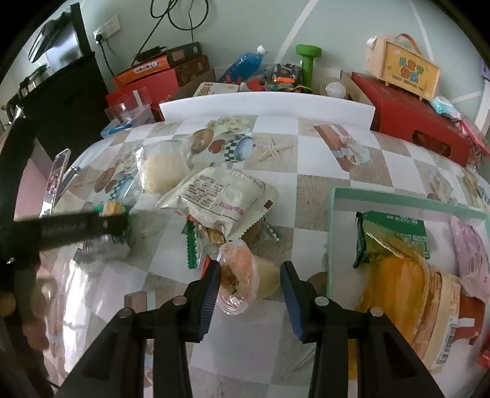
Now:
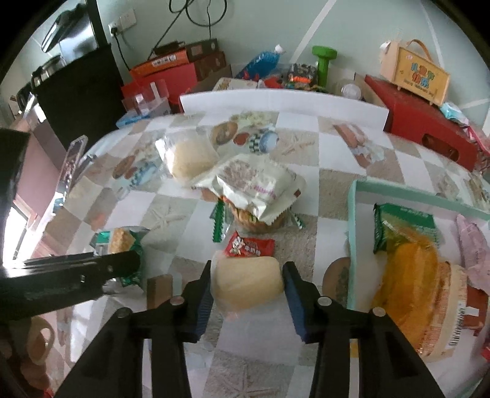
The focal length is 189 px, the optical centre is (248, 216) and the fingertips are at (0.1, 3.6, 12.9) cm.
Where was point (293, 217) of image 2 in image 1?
[269, 229]
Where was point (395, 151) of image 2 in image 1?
[382, 151]
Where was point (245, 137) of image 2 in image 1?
[221, 145]
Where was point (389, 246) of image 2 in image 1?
[372, 260]
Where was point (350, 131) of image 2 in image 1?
[333, 132]
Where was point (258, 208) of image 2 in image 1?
[225, 226]
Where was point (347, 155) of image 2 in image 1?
[329, 158]
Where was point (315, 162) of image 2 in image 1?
[293, 168]
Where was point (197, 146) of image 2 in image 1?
[167, 161]
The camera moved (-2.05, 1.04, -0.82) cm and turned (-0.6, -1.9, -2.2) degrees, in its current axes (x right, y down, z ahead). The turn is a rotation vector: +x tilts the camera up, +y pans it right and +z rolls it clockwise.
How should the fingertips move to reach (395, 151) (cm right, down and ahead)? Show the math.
Same point in image 1: (382, 151)
Lens distortion: too large to triangulate
Depth by eye ≈ 20.4 cm
Right of the camera ≈ 21.8 cm
Down from the camera ≈ -9.5 cm
From the fingertips = (right, down, depth) − fingertips = (21.8, -9.5, 20.4) − (0.1, 3.6, 12.9) = (21.7, -13.1, 7.5) cm
Between the fingers? no
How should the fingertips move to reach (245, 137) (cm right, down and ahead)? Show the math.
Same point in image 1: (221, 145)
Lens distortion: too large to triangulate
Depth by eye ≈ 24.0 cm
Right of the camera ≈ -0.4 cm
Down from the camera ≈ -10.6 cm
From the fingertips = (right, down, depth) − fingertips = (-0.4, -10.6, 24.0) − (0.1, 3.6, 12.9) = (-0.5, -14.2, 11.1) cm
Between the fingers? no
